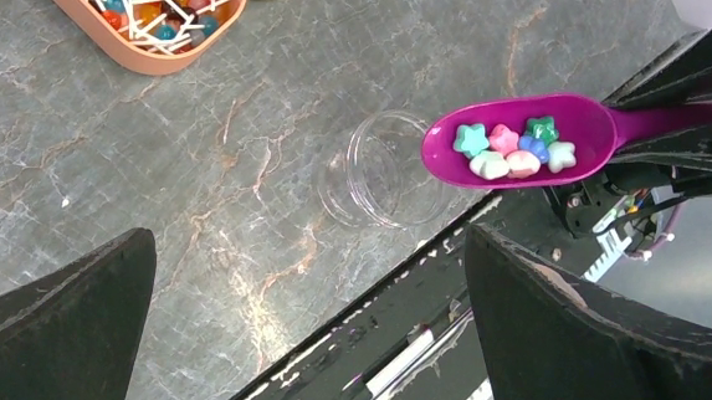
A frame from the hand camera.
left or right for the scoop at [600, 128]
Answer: right
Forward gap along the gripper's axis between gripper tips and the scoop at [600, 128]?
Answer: 15.5 cm
